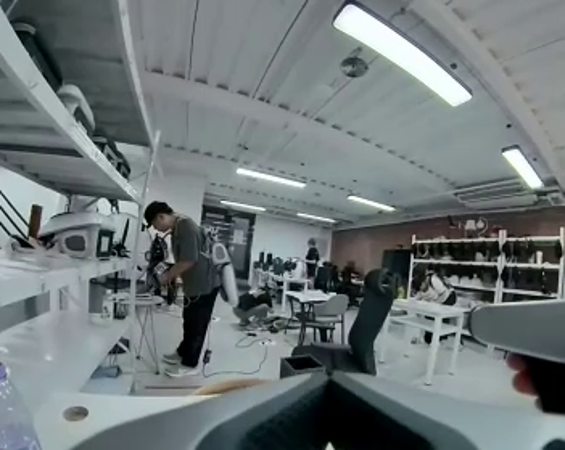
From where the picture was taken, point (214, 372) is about 2013mm away.
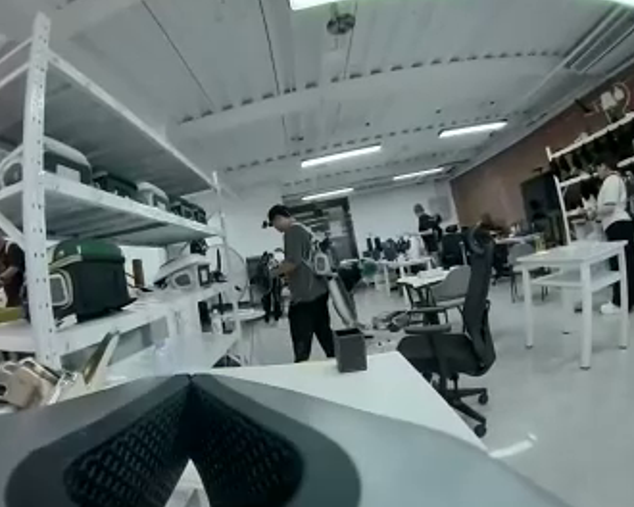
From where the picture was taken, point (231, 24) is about 1680mm away.
